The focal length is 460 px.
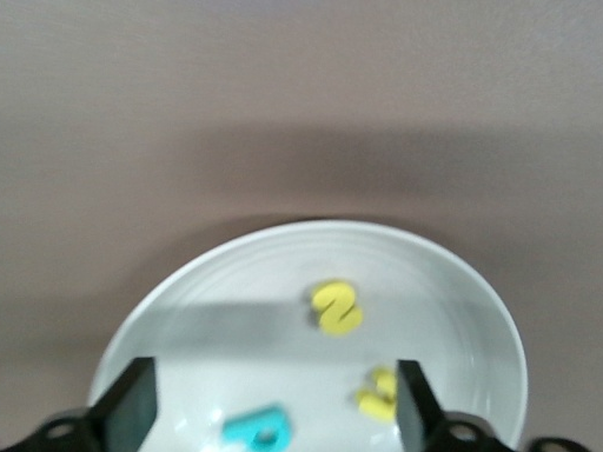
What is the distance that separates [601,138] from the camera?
21.3 centimetres

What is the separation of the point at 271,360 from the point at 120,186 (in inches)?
4.23

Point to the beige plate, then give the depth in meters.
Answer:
(449,290), 0.213 meters

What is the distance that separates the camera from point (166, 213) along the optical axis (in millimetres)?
203

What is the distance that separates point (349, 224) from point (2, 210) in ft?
0.485

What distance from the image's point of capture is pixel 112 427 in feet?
0.396

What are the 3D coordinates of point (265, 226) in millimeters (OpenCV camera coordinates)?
(-16, 0, 209)

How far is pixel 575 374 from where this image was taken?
0.831ft

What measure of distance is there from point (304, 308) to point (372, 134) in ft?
0.285

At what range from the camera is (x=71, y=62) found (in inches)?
7.13

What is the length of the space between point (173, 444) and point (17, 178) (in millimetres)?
145

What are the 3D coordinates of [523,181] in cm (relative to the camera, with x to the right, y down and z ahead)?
(10.7, -2.1, 21.6)

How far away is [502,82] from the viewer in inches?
7.89

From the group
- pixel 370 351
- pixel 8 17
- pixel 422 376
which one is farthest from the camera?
pixel 370 351

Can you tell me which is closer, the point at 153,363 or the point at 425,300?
the point at 153,363

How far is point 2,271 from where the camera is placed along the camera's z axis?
20.4 cm

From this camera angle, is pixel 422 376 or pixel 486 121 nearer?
pixel 422 376

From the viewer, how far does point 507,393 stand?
228mm
